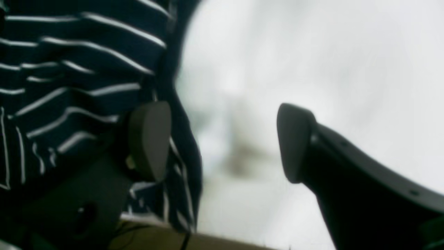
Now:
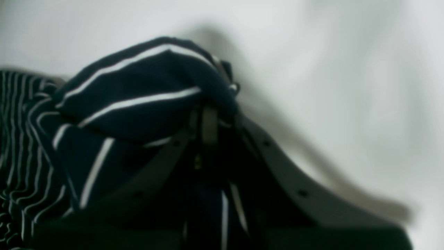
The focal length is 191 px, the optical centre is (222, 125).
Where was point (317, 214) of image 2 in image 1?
on the gripper
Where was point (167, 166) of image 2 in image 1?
on the gripper
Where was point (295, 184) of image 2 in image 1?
on the gripper
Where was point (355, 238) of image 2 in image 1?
on the gripper
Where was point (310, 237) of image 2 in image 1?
on the gripper
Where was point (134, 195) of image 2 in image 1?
on the gripper
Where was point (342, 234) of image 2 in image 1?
on the gripper
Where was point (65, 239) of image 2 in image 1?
on the gripper
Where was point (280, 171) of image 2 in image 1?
on the gripper
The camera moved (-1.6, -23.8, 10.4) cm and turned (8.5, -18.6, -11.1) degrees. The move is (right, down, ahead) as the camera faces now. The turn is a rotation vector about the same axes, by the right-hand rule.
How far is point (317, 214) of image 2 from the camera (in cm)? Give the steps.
Match in image 1: it moves with the camera, so can't triangulate
Depth ≈ 4.9 cm
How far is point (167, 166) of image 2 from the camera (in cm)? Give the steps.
Match in image 1: it moves with the camera, so can't triangulate
Depth ≈ 7.0 cm
